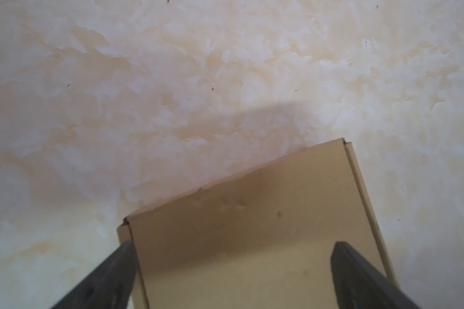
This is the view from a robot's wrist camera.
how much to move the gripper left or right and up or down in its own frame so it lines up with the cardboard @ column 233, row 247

Right by 0.1 inches, then down by 1.1 inches.

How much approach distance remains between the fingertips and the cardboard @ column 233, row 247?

1.0 inches.

